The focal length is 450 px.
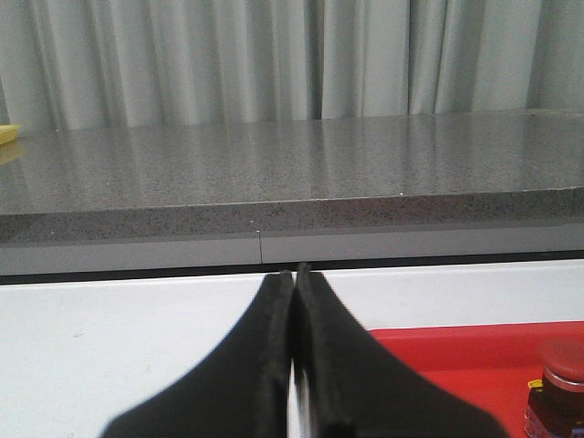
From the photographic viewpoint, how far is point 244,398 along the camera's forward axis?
65 mm

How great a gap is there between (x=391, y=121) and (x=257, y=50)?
35.8 cm

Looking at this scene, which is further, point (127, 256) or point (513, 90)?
point (513, 90)

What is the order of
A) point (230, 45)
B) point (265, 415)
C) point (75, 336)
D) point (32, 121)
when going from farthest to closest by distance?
point (32, 121)
point (230, 45)
point (75, 336)
point (265, 415)

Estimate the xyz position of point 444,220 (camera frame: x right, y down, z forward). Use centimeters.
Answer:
(18.5, 2.6, 54.6)

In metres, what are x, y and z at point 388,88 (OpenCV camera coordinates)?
(0.232, -0.269, 1.092)

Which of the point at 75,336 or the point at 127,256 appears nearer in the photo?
the point at 75,336

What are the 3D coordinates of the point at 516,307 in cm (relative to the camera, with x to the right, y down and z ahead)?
(23.7, 11.5, 47.8)

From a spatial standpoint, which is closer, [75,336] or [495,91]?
[75,336]

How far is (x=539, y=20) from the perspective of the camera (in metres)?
1.05

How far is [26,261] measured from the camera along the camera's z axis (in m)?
0.58

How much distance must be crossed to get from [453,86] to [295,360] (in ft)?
3.65

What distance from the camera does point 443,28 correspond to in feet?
3.47

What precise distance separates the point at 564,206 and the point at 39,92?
3.832 ft

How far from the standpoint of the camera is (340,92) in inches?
43.66

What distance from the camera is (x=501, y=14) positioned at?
3.527 ft

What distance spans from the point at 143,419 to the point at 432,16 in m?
1.12

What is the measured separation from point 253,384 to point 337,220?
483mm

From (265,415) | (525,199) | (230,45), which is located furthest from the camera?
(230,45)

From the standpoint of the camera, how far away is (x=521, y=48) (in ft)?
3.55

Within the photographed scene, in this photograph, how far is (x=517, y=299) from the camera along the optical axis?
49.1cm

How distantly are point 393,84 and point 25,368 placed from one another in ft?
3.07

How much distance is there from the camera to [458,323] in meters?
0.46
